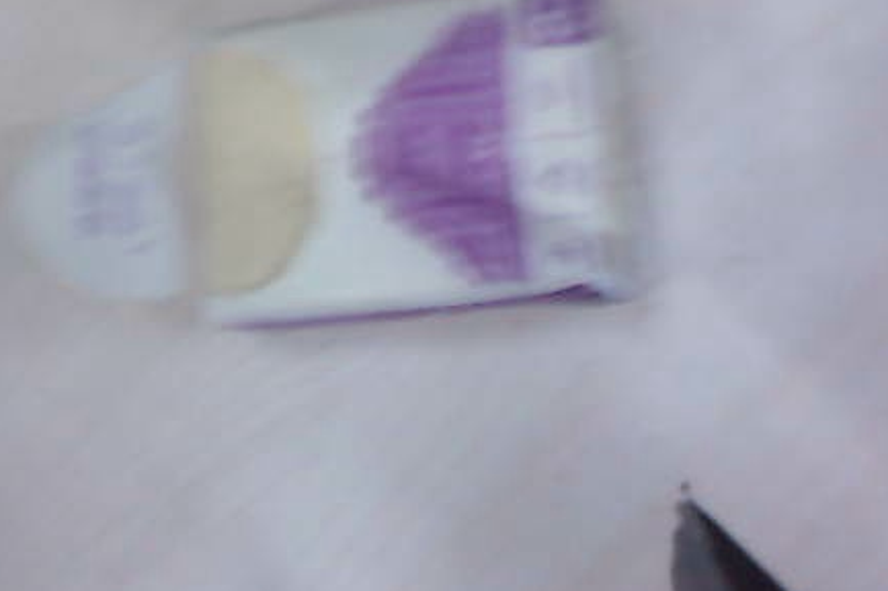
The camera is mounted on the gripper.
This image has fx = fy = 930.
The packet lies ahead of the gripper tips, along the gripper axis, by 7 centimetres.
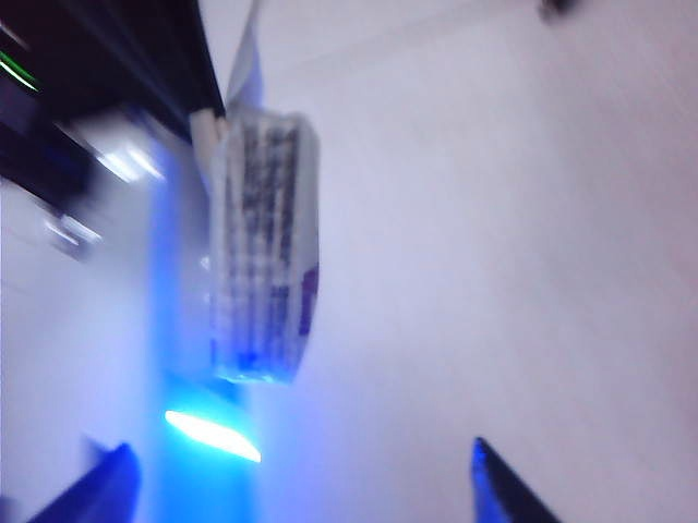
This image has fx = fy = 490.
The packet lies ahead of the gripper tips, along the gripper axis, by 5 centimetres.
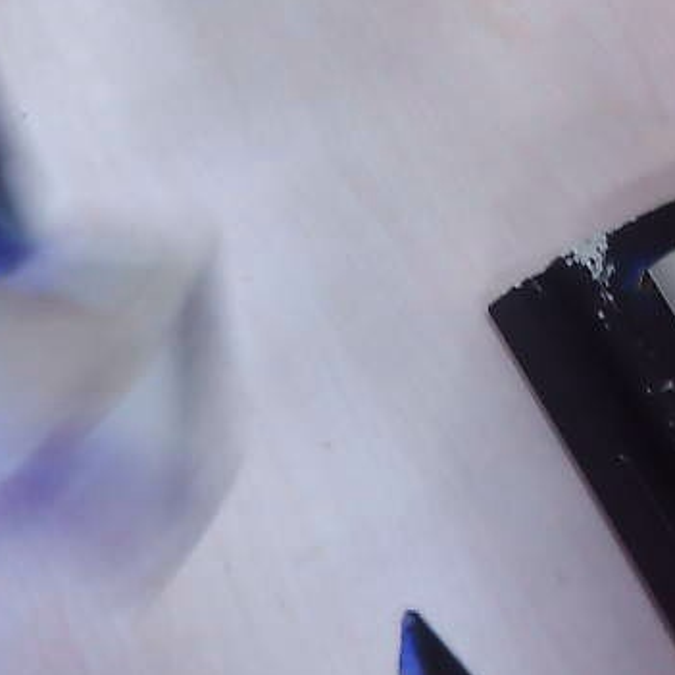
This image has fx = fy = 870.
The pack seen at [91, 397] lies ahead of the gripper tips, along the gripper axis, by 20 centimetres.
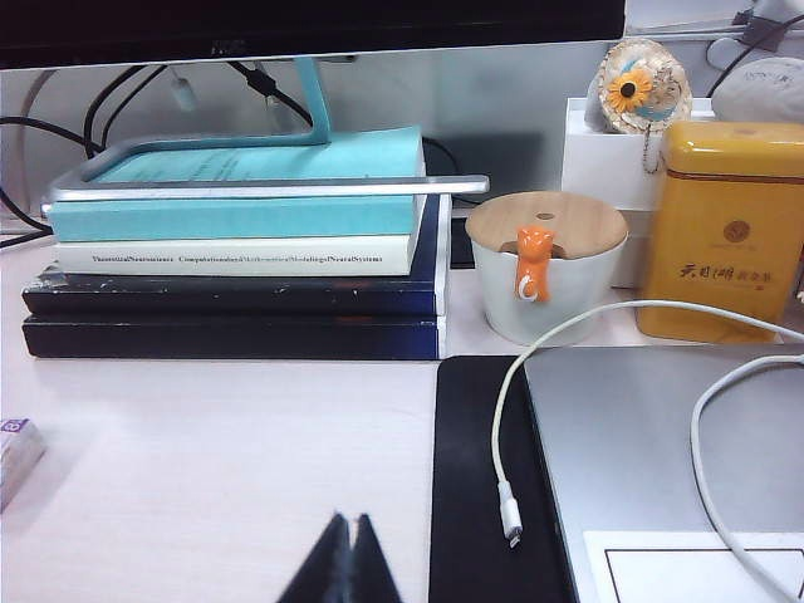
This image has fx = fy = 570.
The white cup lies ahead of the gripper tips, along the gripper axis, by 24 centimetres.
